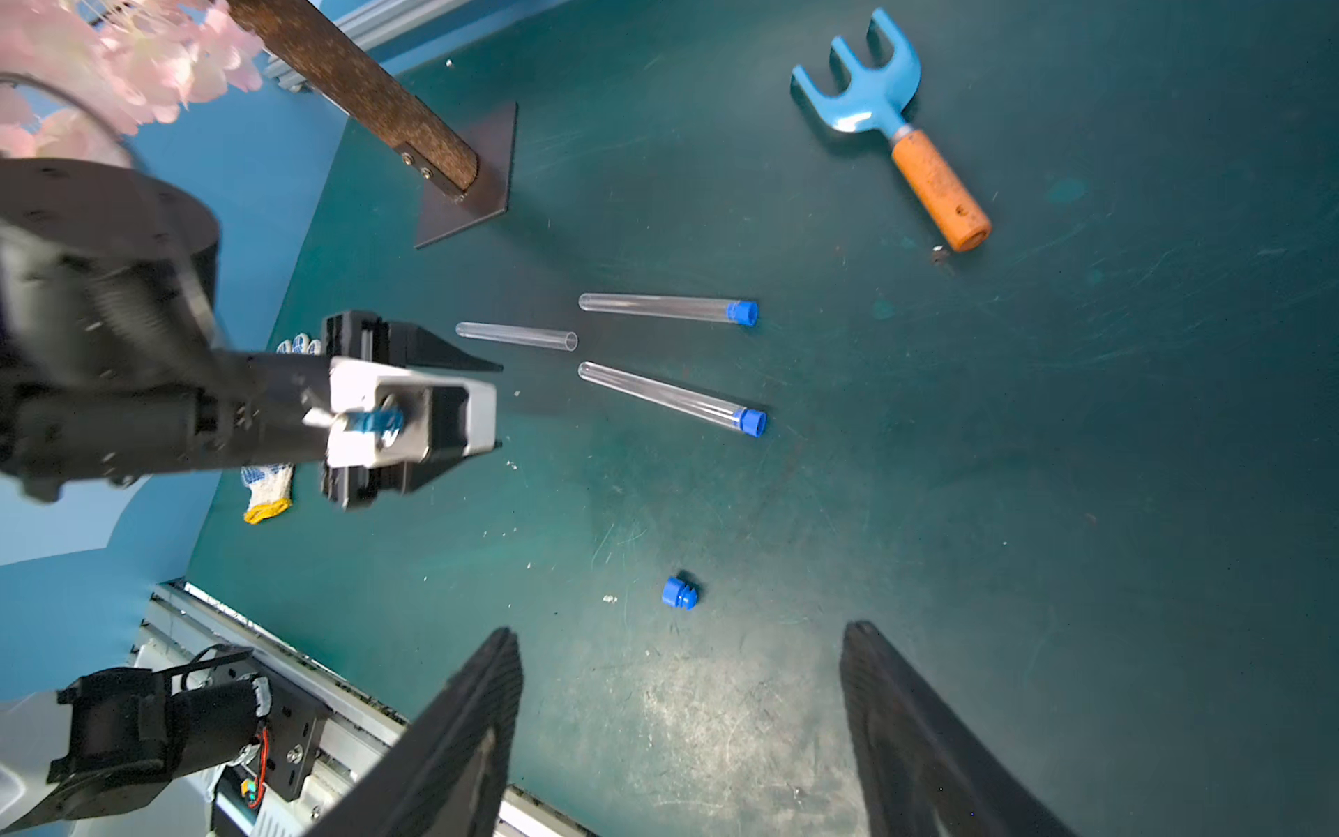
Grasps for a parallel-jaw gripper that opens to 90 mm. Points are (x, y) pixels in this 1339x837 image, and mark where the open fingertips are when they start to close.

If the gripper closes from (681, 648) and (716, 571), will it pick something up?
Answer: No

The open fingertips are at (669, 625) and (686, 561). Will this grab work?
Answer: Yes

